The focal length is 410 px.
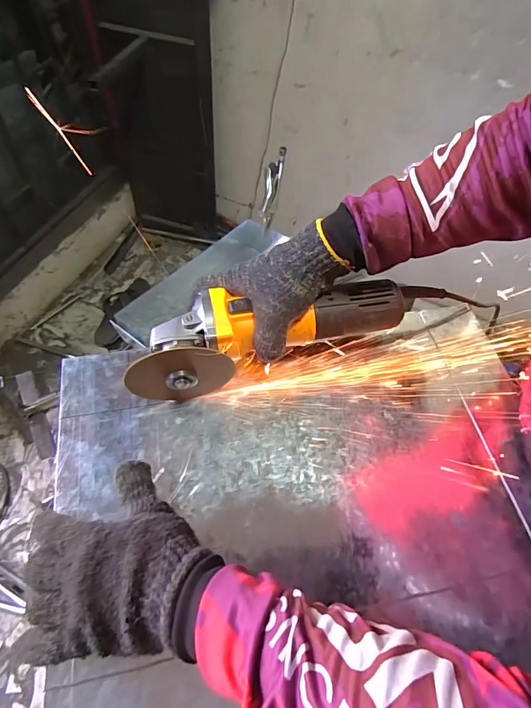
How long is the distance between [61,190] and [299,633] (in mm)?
1535

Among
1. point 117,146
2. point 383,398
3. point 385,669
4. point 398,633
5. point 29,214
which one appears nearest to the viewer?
point 385,669

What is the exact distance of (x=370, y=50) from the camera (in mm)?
1027

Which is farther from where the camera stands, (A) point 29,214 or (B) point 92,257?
(B) point 92,257

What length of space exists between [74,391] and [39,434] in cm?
32.9

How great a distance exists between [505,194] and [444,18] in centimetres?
89.5

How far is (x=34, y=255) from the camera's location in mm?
1351

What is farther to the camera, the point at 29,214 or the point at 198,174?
the point at 198,174

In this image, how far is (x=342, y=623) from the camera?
25.7 centimetres

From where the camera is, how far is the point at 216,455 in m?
0.41

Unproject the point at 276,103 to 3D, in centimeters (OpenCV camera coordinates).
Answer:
(3.3, -76.7, 120.0)

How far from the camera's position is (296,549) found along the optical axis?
378 mm

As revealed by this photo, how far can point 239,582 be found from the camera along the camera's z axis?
0.29 metres

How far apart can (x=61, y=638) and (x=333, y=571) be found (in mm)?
218

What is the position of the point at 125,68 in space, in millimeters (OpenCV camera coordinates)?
(-376, -771, 1050)

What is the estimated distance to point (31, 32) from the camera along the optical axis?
111.3 centimetres

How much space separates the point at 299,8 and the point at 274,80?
0.19m

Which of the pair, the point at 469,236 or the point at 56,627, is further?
the point at 469,236

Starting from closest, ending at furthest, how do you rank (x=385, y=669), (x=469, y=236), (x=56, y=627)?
1. (x=385, y=669)
2. (x=56, y=627)
3. (x=469, y=236)

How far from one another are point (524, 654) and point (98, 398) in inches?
17.34

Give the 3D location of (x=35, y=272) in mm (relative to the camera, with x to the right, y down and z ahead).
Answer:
(-764, -275, 1332)

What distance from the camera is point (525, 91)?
935mm

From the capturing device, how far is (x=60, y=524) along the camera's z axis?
342mm
